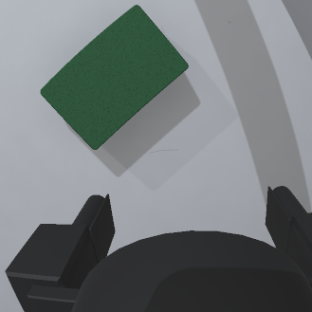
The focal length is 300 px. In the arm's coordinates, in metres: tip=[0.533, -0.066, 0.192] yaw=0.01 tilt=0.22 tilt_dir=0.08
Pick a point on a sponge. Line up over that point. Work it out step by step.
Sponge: at (114, 77)
Where the gripper would land: (150, 137)
Gap right in the image ≈ -0.030 m
Gap up in the image ≈ 0.063 m
Image right, in the arm's axes = (cos(yaw), sin(yaw)) = (cos(0.01), sin(0.01)) = (1.000, 0.010)
Image up, in the arm's axes = (-sin(yaw), cos(yaw)) = (-0.010, 1.000)
Move = gap right × image right + gap up × image up = -0.030 × (1.000, 0.010) + 0.063 × (-0.010, 1.000) = (-0.031, 0.063) m
Goal = tip + move = (0.533, -0.066) + (-0.031, 0.063) = (0.502, -0.003) m
Distance to move = √((-0.031)² + 0.063²) = 0.070 m
Already lined up (within 0.02 m)? 0.070 ≥ 0.02, so no
